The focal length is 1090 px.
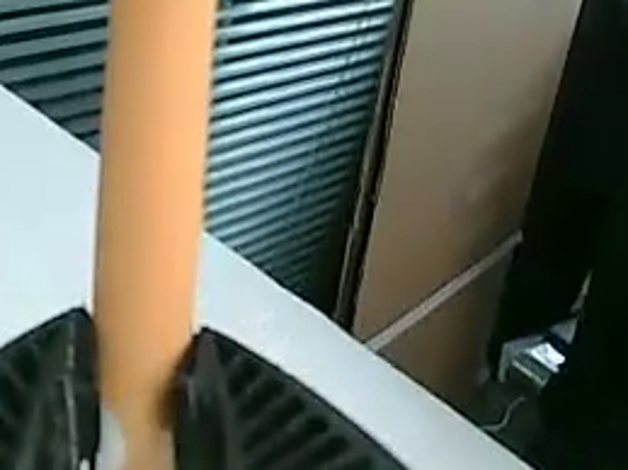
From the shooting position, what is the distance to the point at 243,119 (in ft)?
3.664

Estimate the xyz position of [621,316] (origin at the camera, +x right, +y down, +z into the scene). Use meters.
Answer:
(0.172, 0.045, 0.648)

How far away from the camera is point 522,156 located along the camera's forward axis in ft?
4.551

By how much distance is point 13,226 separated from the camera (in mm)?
559

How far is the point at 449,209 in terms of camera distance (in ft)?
4.190

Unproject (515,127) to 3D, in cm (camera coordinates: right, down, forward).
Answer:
(23.9, -13.0, 133.9)

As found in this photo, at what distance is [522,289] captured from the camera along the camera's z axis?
157.2 centimetres

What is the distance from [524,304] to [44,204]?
1.122 meters

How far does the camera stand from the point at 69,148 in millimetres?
636

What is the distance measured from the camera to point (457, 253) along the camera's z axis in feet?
4.402

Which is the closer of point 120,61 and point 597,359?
point 120,61

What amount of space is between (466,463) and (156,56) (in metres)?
0.415

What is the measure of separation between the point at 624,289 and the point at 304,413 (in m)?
0.546

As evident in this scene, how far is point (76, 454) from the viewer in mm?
124

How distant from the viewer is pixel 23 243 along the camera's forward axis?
550 millimetres

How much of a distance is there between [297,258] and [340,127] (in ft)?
0.575

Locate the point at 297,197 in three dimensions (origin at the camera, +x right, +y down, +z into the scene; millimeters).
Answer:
(-19, -43, 1266)

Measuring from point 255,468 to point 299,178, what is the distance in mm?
1142

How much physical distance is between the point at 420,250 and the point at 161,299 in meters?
1.138
